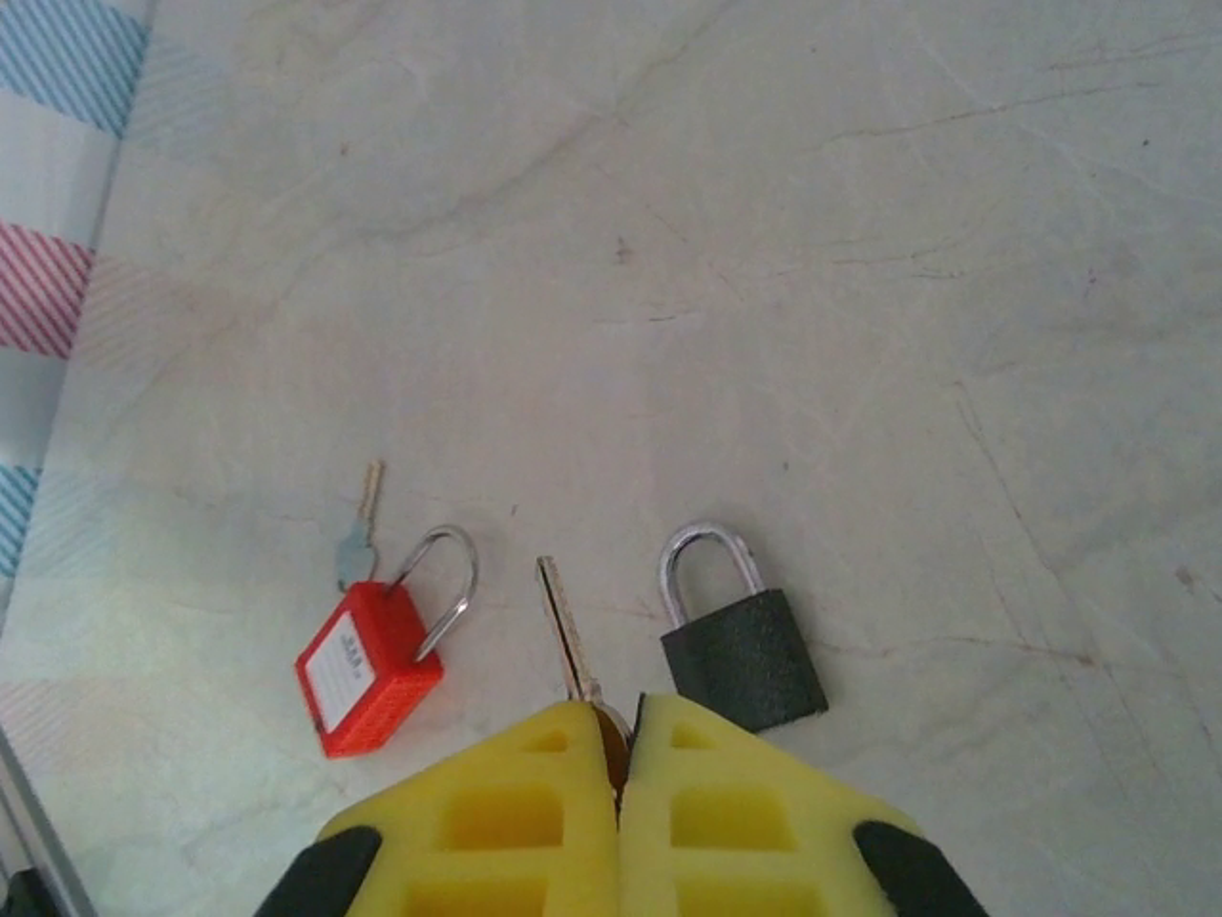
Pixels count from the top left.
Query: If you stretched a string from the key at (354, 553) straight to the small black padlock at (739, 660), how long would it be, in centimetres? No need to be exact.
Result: I get 17 cm.
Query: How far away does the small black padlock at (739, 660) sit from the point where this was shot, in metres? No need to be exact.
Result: It's roughly 0.16 m from the lens.
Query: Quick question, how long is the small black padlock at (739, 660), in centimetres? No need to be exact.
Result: That's around 5 cm.
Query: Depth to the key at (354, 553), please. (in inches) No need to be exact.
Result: 11 in.
